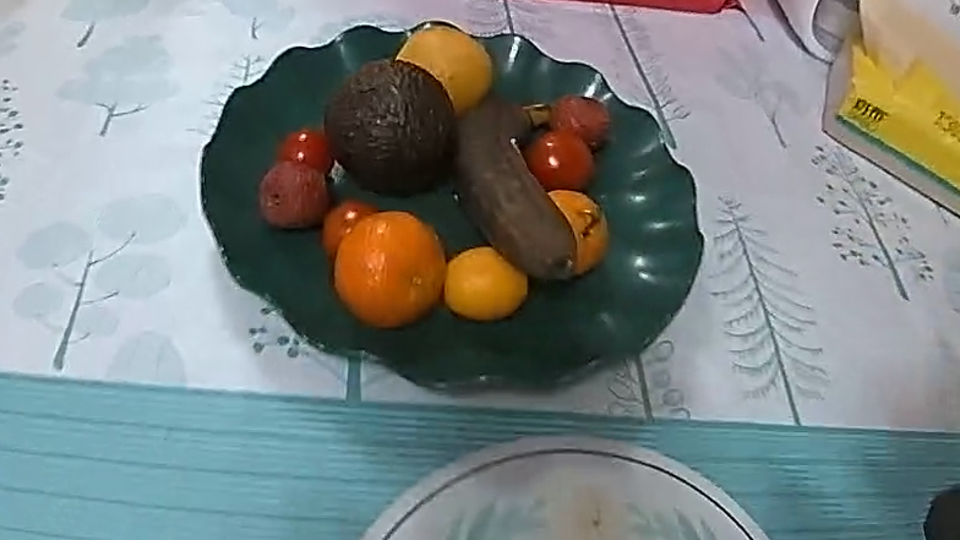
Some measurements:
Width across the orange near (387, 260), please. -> Somewhere near 4.4 cm.
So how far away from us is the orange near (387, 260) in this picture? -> Somewhere near 29.0 cm.
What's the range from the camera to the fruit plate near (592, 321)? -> Somewhere near 32.4 cm.
